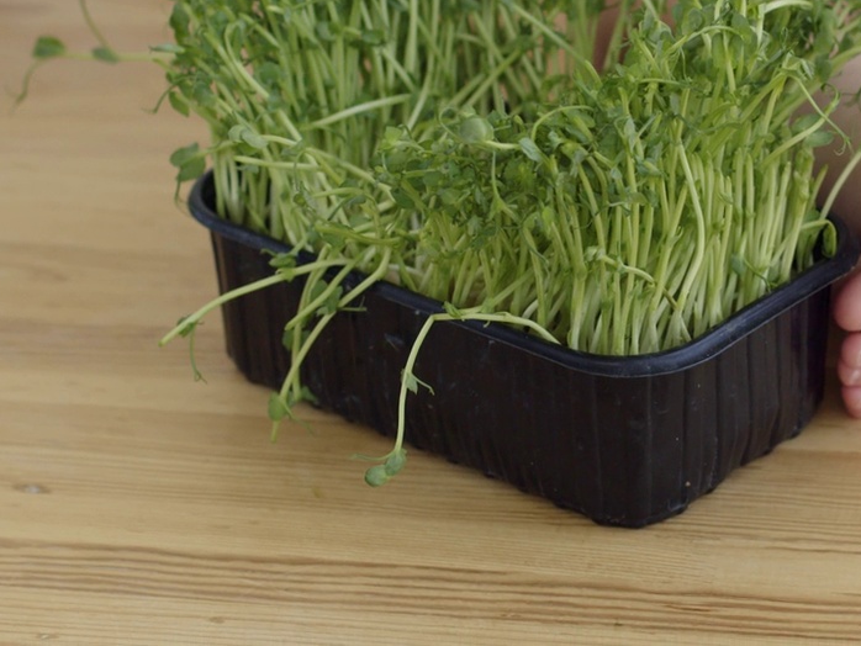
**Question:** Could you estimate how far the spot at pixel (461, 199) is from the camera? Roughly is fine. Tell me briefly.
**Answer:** The camera sees the spot at pixel (461, 199) at a depth of 864 mm.

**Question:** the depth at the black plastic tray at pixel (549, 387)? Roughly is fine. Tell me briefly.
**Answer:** The range from the camera to the black plastic tray at pixel (549, 387) is 879 mm.

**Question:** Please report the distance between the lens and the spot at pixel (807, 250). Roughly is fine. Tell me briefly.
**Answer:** From the viewpoint of this photo, the spot at pixel (807, 250) is 952 mm away.

